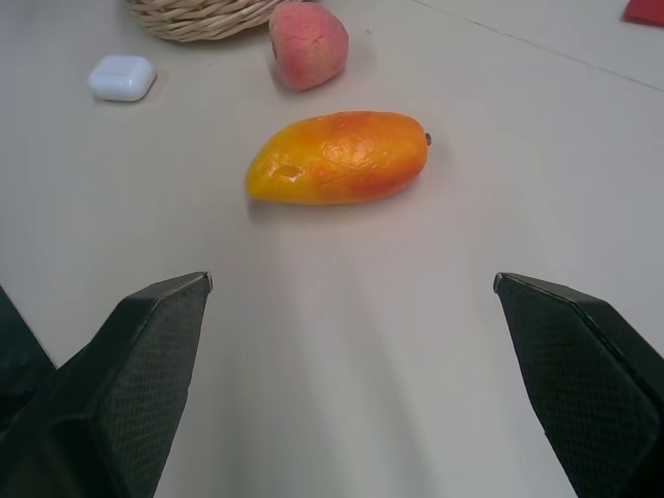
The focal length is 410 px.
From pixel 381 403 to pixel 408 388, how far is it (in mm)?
16

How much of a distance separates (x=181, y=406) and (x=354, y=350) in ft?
0.504

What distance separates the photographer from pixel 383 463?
0.197 meters

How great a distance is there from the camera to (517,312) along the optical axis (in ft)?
0.303

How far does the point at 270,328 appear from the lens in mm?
237

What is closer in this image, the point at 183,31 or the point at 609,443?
the point at 609,443

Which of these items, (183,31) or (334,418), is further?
(183,31)

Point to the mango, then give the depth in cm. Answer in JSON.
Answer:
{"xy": [338, 158], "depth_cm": 22.9}

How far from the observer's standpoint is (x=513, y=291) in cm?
9.5

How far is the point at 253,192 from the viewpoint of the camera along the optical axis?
23.8cm

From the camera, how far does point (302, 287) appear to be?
0.814ft

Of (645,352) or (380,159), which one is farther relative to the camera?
(380,159)

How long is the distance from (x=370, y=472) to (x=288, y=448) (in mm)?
42

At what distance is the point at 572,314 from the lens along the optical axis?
0.234 ft

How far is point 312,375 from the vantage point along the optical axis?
22.2 centimetres

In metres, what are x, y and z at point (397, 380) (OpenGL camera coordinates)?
(0.038, -0.069, -0.215)

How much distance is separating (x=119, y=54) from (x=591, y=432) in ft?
1.448

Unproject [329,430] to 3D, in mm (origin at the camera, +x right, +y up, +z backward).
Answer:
(2, -92, -207)
